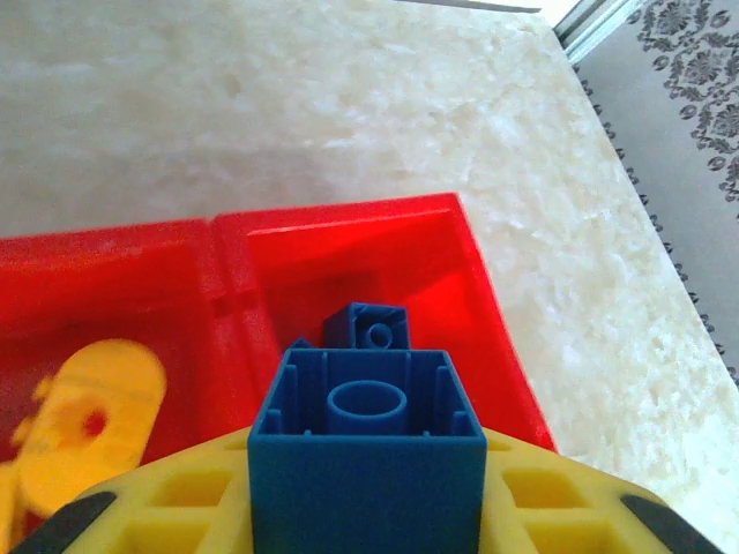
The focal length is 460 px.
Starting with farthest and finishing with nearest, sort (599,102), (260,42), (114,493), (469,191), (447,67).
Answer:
(599,102) → (447,67) → (469,191) → (260,42) → (114,493)

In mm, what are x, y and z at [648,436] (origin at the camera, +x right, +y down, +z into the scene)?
(217, 118, 341)

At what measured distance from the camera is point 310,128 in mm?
298

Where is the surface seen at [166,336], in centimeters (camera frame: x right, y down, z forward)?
(-9.3, 2.7, 21.6)

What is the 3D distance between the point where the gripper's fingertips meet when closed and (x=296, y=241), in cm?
11.4

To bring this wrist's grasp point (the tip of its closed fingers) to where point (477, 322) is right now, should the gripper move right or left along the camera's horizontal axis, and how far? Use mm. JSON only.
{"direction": "right", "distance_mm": 54}

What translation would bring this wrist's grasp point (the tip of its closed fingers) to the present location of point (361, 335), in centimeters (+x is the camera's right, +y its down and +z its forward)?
(-0.1, -0.8, 12.8)

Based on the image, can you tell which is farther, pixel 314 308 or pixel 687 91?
pixel 687 91

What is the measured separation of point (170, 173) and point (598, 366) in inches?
12.78

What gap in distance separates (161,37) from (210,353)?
217mm

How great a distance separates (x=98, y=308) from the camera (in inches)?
7.43

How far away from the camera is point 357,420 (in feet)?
0.252

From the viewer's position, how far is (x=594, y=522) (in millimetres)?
58

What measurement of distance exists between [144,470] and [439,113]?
1.127 feet

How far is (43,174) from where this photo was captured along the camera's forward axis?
0.220 meters

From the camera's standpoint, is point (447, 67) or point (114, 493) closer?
point (114, 493)

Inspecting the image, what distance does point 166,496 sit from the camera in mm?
64

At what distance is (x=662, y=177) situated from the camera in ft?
1.603

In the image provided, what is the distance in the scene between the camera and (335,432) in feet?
0.261

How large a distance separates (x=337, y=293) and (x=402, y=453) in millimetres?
202

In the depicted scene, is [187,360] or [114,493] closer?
[114,493]

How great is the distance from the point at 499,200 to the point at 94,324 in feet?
0.940

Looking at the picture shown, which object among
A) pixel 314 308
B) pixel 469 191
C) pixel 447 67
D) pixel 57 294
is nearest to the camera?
pixel 57 294

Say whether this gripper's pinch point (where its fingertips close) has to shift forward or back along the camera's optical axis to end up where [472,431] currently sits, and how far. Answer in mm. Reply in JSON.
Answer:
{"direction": "back", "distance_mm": 28}

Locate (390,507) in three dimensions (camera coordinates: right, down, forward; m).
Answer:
(0.004, 0.032, 0.063)

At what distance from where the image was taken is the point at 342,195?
0.292 metres

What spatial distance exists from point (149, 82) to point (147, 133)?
1.36 inches
